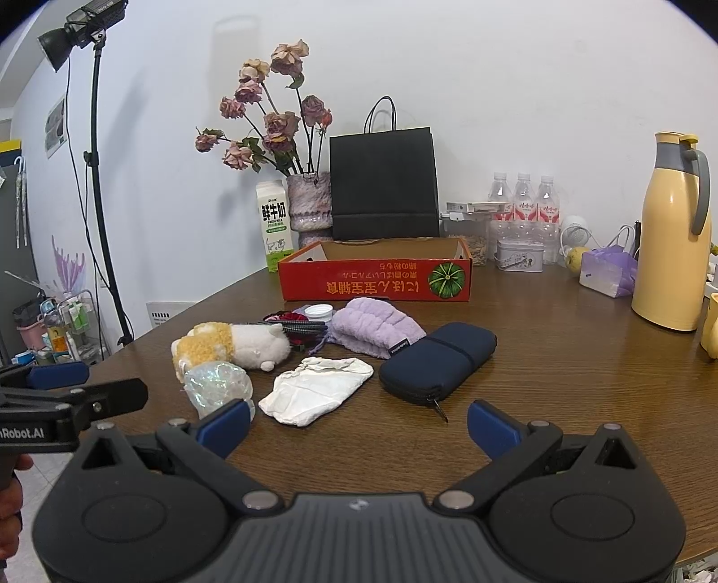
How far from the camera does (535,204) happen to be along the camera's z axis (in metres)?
0.701

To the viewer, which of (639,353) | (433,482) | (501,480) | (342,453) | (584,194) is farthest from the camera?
(584,194)

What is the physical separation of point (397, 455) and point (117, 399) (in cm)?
19.5

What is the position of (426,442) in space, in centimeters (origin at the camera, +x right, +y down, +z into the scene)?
(5.3, 9.4, 24.8)

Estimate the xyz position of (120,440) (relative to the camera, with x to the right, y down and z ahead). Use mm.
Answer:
(-62, 30, 67)

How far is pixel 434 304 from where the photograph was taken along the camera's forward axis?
20.69 inches

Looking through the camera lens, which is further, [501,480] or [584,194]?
[584,194]

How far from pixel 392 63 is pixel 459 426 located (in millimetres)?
888

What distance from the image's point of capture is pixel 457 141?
2.409ft

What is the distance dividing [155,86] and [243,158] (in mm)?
765

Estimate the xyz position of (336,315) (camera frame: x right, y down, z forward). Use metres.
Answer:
(-0.027, -0.009, 0.390)

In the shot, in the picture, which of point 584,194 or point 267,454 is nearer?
point 267,454

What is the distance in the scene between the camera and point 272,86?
0.792 m

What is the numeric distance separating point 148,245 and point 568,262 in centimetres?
145.6

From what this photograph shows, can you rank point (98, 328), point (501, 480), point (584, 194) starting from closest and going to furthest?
point (501, 480) < point (584, 194) < point (98, 328)

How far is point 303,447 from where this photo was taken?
0.830 feet

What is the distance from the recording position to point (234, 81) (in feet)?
2.653

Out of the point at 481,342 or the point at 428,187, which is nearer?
the point at 481,342

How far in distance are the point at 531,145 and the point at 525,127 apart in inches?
1.96

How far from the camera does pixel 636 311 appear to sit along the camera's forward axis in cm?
42.1

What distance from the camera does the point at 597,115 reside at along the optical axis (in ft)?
1.881

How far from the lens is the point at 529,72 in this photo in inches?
23.25

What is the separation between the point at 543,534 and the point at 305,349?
381mm
